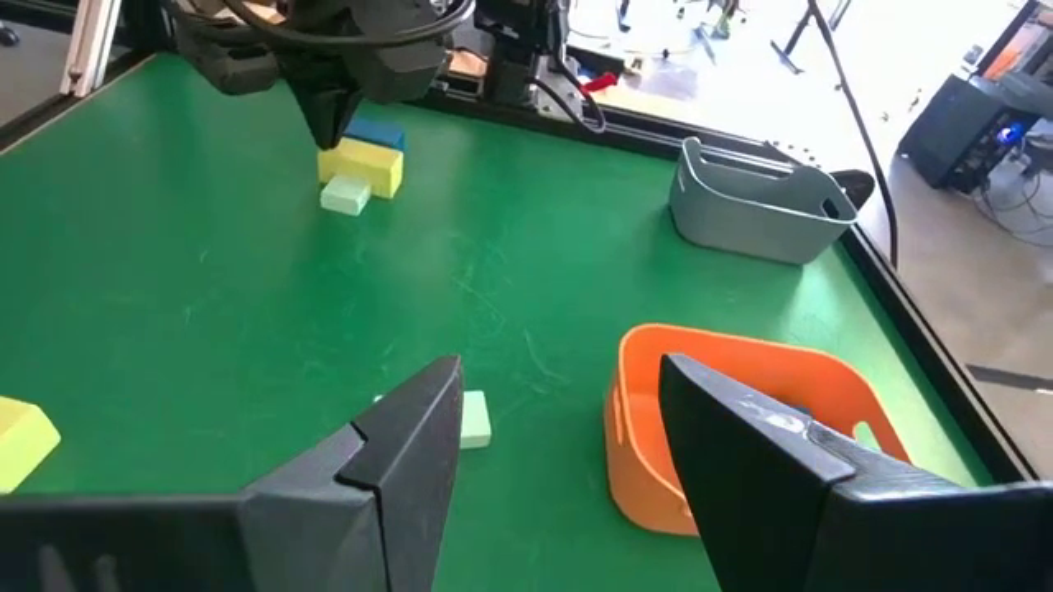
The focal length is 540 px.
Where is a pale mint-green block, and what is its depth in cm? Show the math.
Location: (346, 194)
Opposite edges: (322, 189), (367, 199)
Apparent size = √((367 − 322)² + (199 − 189)²) = 46 px
True size ≈ 3.4 cm
Depth = focal length × true size / apparent size = 540 × 3.4 / 46 = 39.9 cm
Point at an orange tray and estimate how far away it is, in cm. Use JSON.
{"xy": [798, 375], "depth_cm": 32.0}
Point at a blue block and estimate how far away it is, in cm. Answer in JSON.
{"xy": [374, 132], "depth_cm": 44.8}
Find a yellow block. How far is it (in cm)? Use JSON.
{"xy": [27, 430], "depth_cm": 22.7}
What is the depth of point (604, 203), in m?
0.50
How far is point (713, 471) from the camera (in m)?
0.09
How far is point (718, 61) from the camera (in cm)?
360.1
